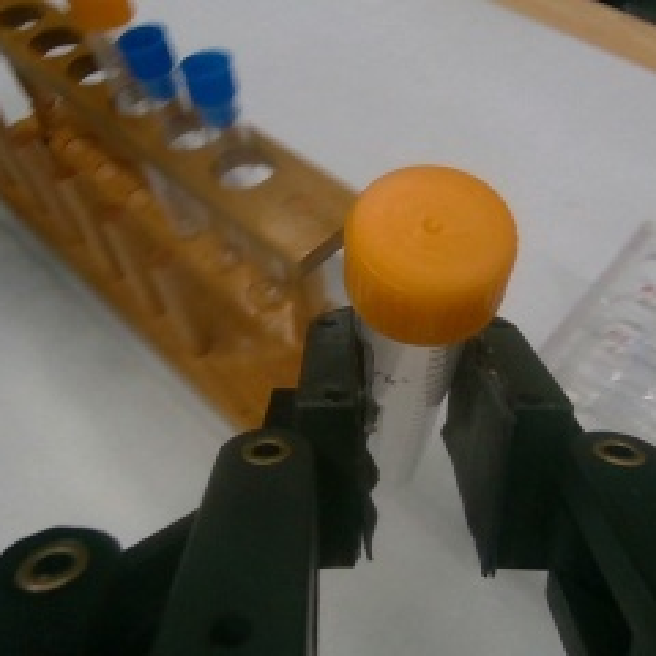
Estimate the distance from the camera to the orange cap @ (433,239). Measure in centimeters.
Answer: 6.8 centimetres
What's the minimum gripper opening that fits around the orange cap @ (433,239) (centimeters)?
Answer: 1.9 centimetres
